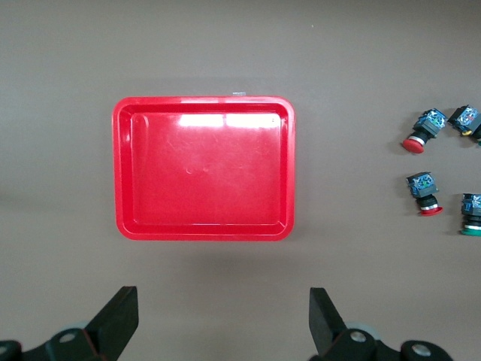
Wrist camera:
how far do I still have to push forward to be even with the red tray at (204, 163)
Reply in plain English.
About 40.0 centimetres, forward only.
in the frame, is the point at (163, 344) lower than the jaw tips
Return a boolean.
True.
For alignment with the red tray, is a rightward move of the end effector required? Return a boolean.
false
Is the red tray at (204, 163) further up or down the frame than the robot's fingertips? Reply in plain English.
The red tray at (204, 163) is further up in the frame.
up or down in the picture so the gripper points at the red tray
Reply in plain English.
Nudge it up.
